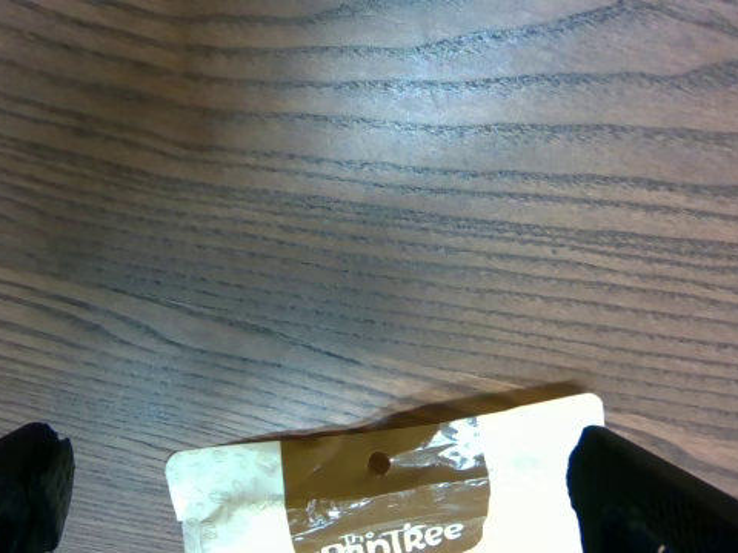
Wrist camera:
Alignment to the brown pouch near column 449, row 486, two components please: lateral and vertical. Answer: 5.1 centimeters to the right, 6.7 centimeters down
